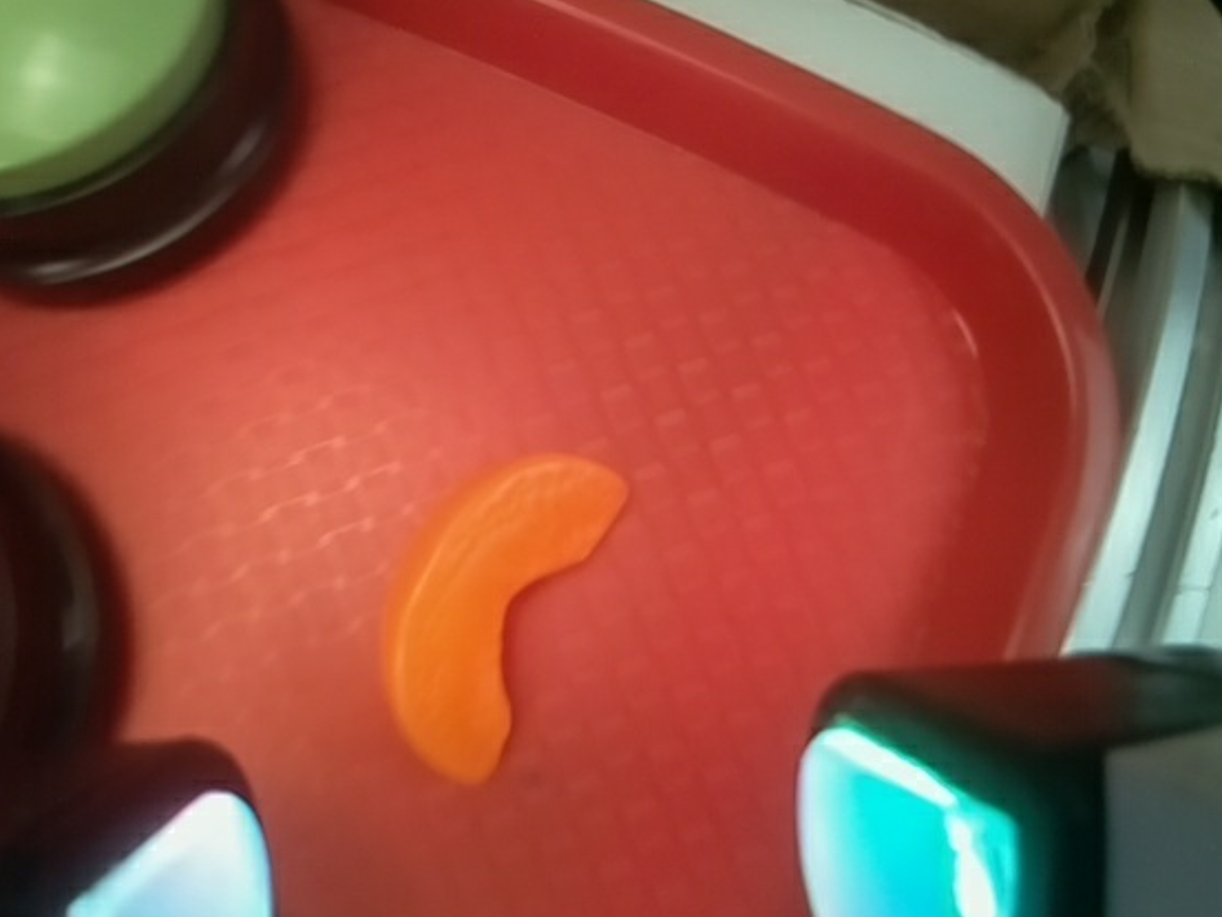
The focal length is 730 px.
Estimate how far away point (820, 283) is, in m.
0.15
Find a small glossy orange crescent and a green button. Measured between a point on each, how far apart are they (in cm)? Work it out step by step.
Small glossy orange crescent: at (493, 608), depth ≈ 12.7 cm
Green button: at (43, 82), depth ≈ 11.4 cm
Difference in the image plane ≈ 11.8 cm
Depth difference = 12.7 - 11.4 = 1.3 cm
Straight-line distance = sqrt(difference in the image plane^2 + depth difference^2) = sqrt(11.8^2 + 1.3^2) = 11.9 cm
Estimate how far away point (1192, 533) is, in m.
0.13
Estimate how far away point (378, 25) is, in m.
0.15
